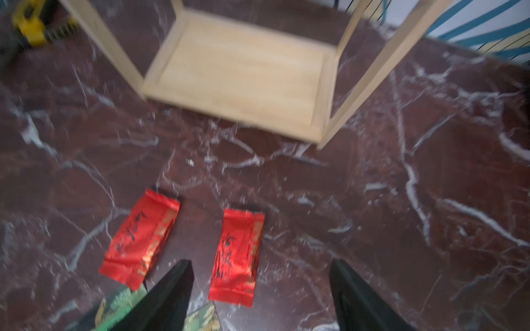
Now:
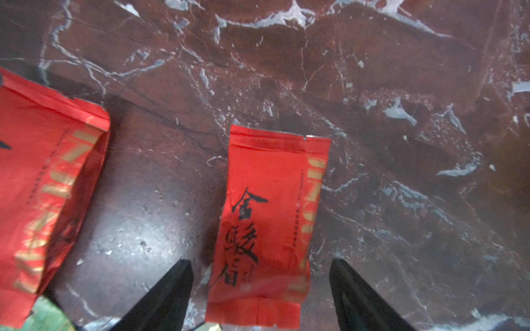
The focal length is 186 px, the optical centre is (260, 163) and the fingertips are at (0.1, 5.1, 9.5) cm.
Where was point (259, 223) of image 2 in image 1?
[232, 249]
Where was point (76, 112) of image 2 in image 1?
[168, 202]
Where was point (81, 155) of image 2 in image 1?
[169, 220]
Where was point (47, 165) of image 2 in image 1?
[157, 223]
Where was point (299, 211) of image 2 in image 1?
[249, 244]
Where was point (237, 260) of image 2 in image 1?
[223, 265]
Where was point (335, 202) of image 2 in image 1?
[273, 244]
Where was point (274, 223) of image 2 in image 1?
[238, 249]
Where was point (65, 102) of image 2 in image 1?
[164, 199]
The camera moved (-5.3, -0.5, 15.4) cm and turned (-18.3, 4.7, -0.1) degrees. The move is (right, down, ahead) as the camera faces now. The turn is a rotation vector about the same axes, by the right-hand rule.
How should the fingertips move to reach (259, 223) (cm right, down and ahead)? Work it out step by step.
In image 1: (232, 249)
Lens distortion: small
With the camera's turn undone = (232, 249) rotated by (18.3, -4.7, 0.1) degrees = (219, 185)
Disparity in x = 219 - 259 = -40 px
Pixels from centre = 219 - 260 = -41 px
Depth = (focal length × move right - pixels from centre × move ahead) / disparity = (186 × (-5.3) - (-41) × 15.4) / (-40) = (-985.8 - (-631.4)) / (-40) = -354.4 / (-40) = 8.9 cm
Right of the camera ≈ -0.1 cm
Down from the camera ≈ 2.7 cm
Offset = (right, down, depth) - fingertips = (-0.1, 2.7, 8.9) - (0.1, 5.1, 9.5) = (-0.2, -2.4, -0.6) cm
If I closed now, would that point be between the fingertips? no
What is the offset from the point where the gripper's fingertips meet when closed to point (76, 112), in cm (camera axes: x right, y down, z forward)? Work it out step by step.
In image 1: (168, 202)
Lens distortion: small
With the camera's turn undone = (168, 202) rotated by (18.3, -4.7, 0.1) degrees = (150, 142)
Disparity in x = 150 - 76 = 74 px
Pixels from centre = 150 - 260 = -110 px
Depth = (focal length × move right - pixels from centre × move ahead) / disparity = (186 × (-5.3) - (-110) × 15.4) / 74 = (-985.8 - (-1694)) / 74 = 708.2 / 74 = 9.6 cm
Right of the camera ≈ -9.5 cm
Down from the camera ≈ -2.4 cm
Offset = (right, down, depth) - fingertips = (-9.5, -2.4, 9.6) - (0.1, 5.1, 9.5) = (-9.6, -7.5, 0.1) cm
If I closed now, would that point be between the fingertips? no
